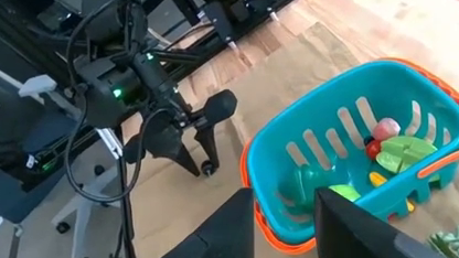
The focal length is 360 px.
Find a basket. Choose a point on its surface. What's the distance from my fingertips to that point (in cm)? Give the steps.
Where the fingertips would meet: at (289, 201), depth ≈ 10.9 cm
Basket: at (387, 88), depth ≈ 43.6 cm
Forward = object depth - fingertip depth = 43.6 - 10.9 = 32.7 cm
Right of the fingertips ≈ 15.1 cm
Down from the fingertips ≈ -8.1 cm
Straight-line distance = √(forward² + right² + down²) = √(32.7² + 15.1² + (-8.1)²) = 36.9 cm
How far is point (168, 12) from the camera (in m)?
2.82
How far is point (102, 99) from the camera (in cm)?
44.7
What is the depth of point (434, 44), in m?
0.53
